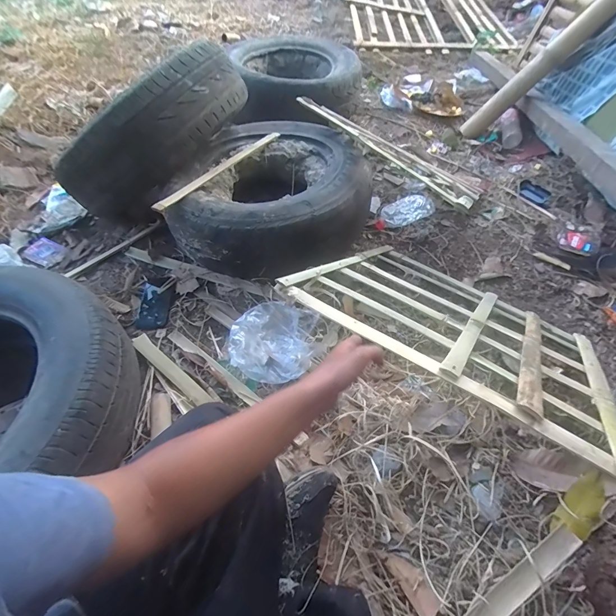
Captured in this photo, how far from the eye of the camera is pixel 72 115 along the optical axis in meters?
1.445

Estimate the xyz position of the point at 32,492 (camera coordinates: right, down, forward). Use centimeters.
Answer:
(-19.2, 12.9, 23.4)

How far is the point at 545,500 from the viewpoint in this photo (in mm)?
571

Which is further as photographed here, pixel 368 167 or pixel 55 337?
pixel 368 167

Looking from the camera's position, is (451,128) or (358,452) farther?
(451,128)

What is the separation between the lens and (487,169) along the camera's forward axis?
1229 mm

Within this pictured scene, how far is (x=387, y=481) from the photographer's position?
589 millimetres

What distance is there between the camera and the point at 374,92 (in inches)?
65.54

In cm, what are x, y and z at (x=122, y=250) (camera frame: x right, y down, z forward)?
(-54.2, -16.8, 98.2)

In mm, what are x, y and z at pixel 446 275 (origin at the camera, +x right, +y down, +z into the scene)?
(378, -89, 914)

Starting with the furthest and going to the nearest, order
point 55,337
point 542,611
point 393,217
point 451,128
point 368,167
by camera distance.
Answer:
point 451,128
point 393,217
point 368,167
point 55,337
point 542,611

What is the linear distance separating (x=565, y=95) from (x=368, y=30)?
1.127 m

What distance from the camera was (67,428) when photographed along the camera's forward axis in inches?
19.15

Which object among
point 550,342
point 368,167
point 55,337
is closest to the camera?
point 55,337

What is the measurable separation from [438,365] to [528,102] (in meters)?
1.365

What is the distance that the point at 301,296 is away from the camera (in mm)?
537

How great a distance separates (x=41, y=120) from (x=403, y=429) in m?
1.728

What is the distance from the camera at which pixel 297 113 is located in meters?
1.400

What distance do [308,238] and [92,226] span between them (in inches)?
31.80

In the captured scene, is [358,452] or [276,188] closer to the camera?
[358,452]

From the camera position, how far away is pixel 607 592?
456 millimetres

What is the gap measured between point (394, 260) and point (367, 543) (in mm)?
650

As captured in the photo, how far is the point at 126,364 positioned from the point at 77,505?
1.334ft
